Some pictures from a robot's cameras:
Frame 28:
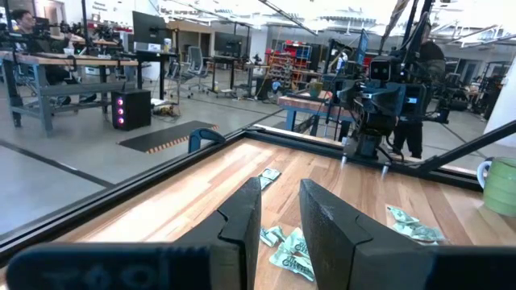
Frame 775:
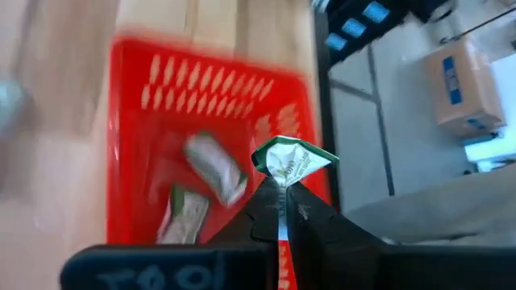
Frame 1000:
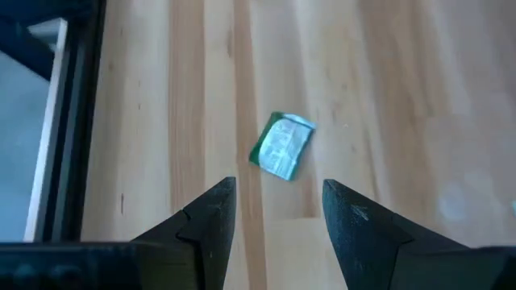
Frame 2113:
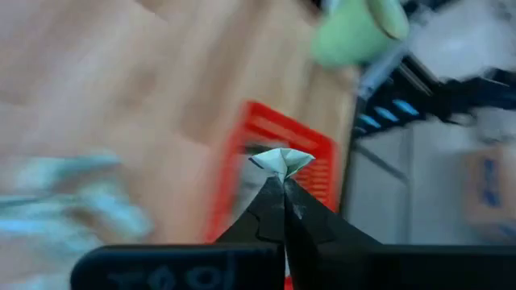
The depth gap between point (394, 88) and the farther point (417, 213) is one thousand five hundred forty-one millimetres.
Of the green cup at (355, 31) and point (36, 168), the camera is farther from the green cup at (355, 31).
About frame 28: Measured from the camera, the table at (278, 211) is four hundred fifty-two millimetres away.
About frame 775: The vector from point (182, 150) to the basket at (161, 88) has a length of forty-one millimetres.
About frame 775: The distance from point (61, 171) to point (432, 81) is two thousand nine hundred seventy-five millimetres.
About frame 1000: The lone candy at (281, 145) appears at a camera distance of two hundred nine millimetres.
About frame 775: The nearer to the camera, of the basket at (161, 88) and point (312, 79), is the basket at (161, 88).
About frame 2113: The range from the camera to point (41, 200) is one hundred seventy-seven millimetres.
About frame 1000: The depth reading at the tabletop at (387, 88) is two hundred nineteen millimetres.
